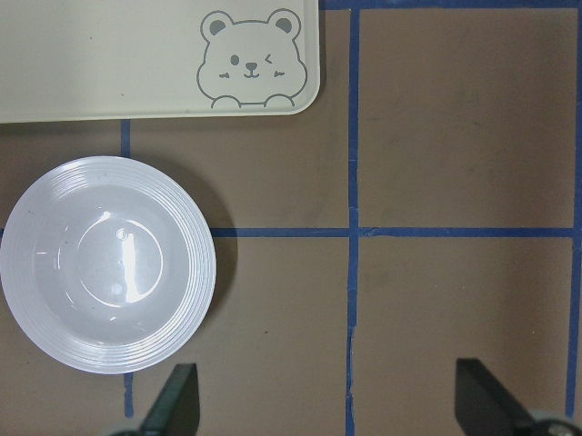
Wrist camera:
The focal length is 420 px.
(1) Judge whether the spot at pixel (352, 423) lies more than 85 centimetres away from the camera. (Y/N)
Solution: N.
(2) Judge whether the spot at pixel (329, 337) lies more than 70 centimetres away from the camera. (Y/N)
Solution: N.
(3) Judge whether the spot at pixel (54, 396) lies more than 20 centimetres away from the camera. (Y/N)
Solution: Y.
